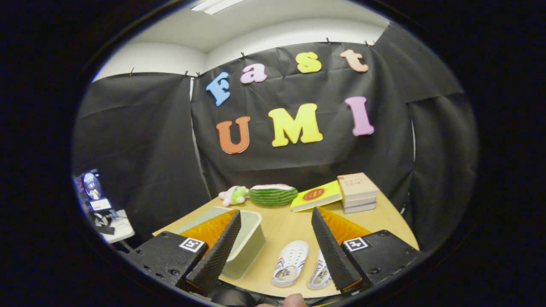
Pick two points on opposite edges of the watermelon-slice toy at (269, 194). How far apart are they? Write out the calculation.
Actual size ≈ 29.2 cm
Edges: (249, 196), (297, 193)
Size in pixels = sqrt((297 - 249)^2 + (196 - 193)^2) = 48 px
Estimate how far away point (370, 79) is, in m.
0.733
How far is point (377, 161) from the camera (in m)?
0.875
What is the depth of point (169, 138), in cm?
114.8
